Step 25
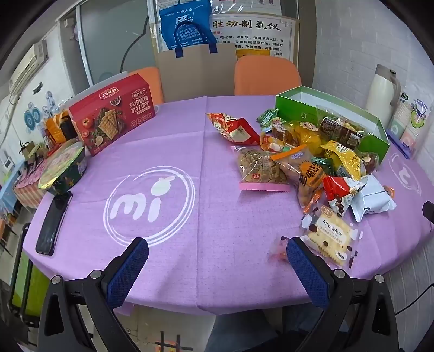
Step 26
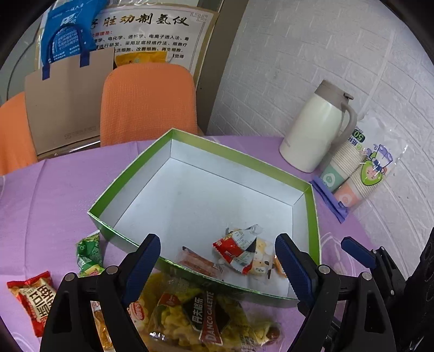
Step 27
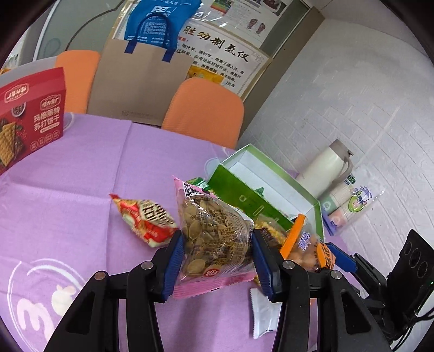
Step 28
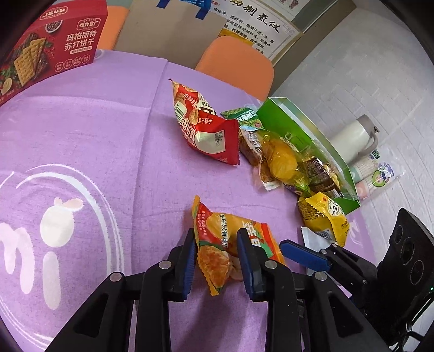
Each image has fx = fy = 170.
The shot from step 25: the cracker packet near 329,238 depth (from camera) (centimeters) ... 15.4
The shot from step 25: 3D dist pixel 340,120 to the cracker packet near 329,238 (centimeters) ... 19.2
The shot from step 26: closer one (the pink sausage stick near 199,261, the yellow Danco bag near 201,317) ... yellow Danco bag
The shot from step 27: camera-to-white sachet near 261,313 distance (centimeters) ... 18.2
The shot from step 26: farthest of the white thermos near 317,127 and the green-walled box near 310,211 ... white thermos
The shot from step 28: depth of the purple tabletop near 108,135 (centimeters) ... 13.4
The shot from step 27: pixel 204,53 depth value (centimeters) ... 71.5
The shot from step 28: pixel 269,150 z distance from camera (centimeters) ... 21.9
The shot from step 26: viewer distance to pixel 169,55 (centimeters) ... 62.9
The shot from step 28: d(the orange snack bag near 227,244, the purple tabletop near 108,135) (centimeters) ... 14.9
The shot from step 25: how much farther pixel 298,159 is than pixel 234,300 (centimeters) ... 6.3
